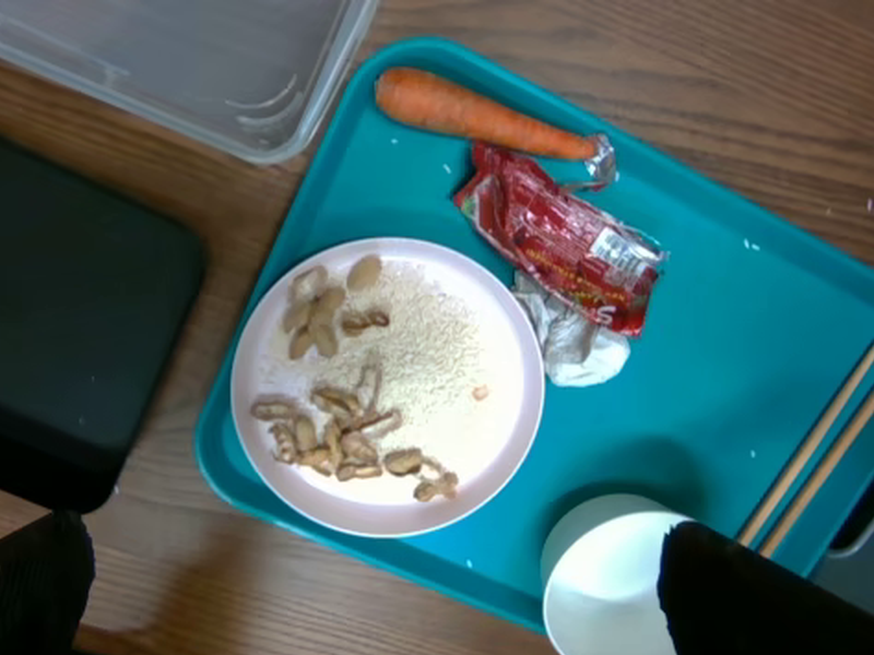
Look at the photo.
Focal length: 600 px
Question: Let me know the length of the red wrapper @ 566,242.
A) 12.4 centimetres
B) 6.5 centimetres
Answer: A) 12.4 centimetres

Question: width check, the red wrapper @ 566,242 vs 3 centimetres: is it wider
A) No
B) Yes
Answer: B) Yes

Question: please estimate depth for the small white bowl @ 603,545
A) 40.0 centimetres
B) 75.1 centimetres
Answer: A) 40.0 centimetres

